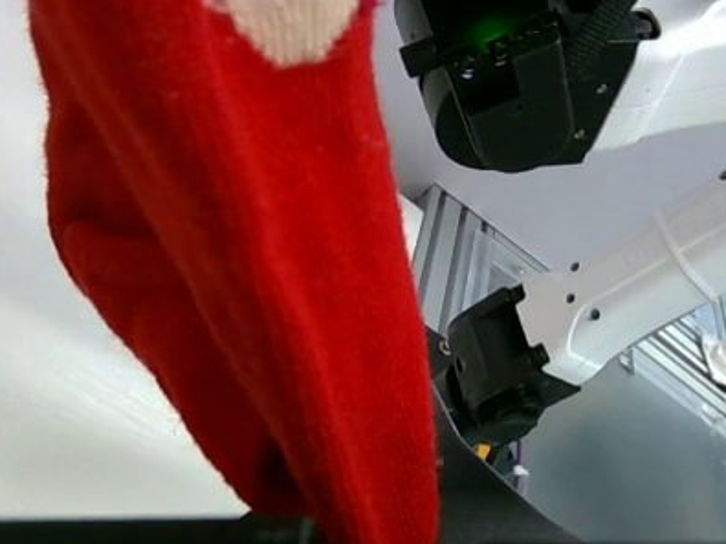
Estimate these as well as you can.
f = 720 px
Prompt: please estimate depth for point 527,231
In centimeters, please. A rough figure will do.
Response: 81 cm from the camera.

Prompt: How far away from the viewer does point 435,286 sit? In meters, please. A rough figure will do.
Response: I'd say 0.69 m.

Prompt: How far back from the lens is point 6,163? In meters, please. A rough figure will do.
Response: Maybe 0.48 m.

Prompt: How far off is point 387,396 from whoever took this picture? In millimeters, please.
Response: I'd estimate 71 mm.

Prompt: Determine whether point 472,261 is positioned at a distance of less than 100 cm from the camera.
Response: Yep.

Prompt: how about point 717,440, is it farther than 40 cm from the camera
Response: Yep.

